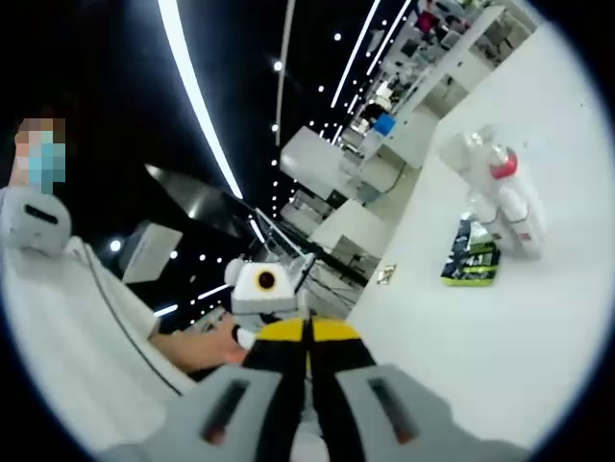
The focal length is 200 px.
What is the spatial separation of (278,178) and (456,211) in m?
5.175

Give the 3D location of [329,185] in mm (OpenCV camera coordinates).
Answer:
(457, -986, 4487)

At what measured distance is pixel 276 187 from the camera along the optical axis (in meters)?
5.335

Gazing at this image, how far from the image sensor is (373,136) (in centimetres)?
298.0

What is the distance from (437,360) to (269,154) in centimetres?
464.0

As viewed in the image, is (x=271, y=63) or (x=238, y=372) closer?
(x=238, y=372)

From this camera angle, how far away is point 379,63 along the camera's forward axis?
379.1 centimetres

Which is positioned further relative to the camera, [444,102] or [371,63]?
[371,63]

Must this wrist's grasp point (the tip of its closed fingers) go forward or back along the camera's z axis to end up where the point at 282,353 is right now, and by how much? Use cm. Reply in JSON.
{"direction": "back", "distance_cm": 5.4}

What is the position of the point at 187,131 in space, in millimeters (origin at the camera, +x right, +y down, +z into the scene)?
(-1497, -1202, 1943)

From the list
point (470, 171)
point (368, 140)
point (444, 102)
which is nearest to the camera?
point (470, 171)

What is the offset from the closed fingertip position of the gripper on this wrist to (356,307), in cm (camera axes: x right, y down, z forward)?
(12.7, 17.6, 42.0)

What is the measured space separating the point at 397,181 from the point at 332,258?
3182mm

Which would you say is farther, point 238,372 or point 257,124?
point 257,124

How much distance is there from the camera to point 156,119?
1.415m

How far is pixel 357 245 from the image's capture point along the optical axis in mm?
2033

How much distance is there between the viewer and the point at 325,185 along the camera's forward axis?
14.973 ft

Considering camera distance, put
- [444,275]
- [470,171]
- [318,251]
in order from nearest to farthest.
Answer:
[470,171], [444,275], [318,251]

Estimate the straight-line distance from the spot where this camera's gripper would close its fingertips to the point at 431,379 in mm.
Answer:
222

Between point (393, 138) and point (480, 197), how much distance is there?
2.796 m

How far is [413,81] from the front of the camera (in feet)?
11.145

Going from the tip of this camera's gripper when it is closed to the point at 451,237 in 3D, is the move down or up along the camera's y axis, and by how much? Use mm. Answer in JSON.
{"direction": "up", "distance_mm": 38}

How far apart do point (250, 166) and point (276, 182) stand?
134.4cm

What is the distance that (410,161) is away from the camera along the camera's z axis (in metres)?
2.625

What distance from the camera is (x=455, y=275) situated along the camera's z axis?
26.5cm

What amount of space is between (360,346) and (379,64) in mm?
6126

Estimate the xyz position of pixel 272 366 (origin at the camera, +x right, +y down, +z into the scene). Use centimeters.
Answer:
(-1.4, 5.4, 6.5)
